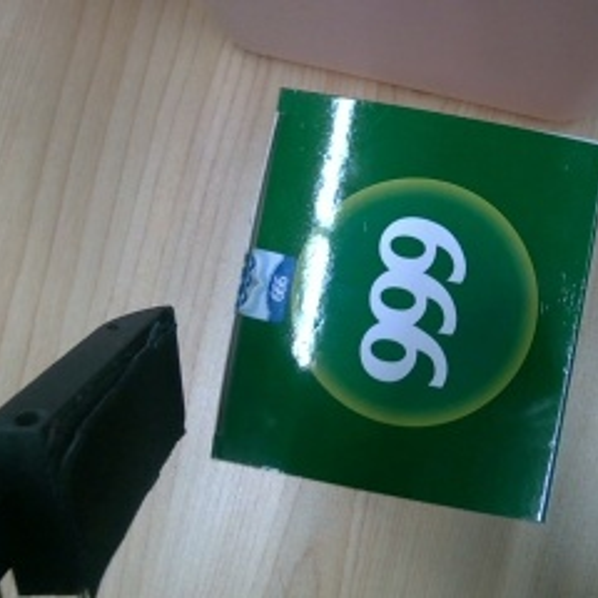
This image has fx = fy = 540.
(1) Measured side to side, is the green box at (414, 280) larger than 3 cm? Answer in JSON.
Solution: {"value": true}
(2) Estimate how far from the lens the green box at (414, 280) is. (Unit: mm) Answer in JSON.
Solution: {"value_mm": 119}
